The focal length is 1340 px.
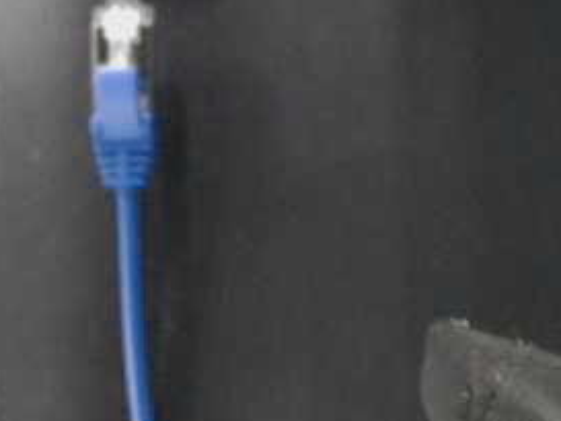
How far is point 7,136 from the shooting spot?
0.28 metres

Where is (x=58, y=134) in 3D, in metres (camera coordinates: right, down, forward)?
(-0.046, -0.016, 0.278)

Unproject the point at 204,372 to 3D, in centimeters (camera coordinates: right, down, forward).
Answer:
(-1.6, 3.3, 27.2)

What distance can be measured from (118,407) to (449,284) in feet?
0.24

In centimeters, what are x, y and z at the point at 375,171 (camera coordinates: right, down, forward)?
(1.9, -0.8, 28.0)

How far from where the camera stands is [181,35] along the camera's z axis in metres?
0.28

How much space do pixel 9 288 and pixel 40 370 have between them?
0.060 ft

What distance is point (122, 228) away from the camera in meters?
0.27

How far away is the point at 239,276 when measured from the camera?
27.5cm

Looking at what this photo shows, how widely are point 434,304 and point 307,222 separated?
0.102ft

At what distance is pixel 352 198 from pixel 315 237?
0.037ft

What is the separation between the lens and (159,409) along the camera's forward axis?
0.27m

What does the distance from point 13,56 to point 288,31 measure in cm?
5.8

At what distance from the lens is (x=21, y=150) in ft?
0.91

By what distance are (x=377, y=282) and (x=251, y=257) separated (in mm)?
26

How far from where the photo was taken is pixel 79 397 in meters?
0.27

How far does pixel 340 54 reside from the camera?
283 millimetres

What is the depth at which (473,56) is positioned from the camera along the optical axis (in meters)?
0.28
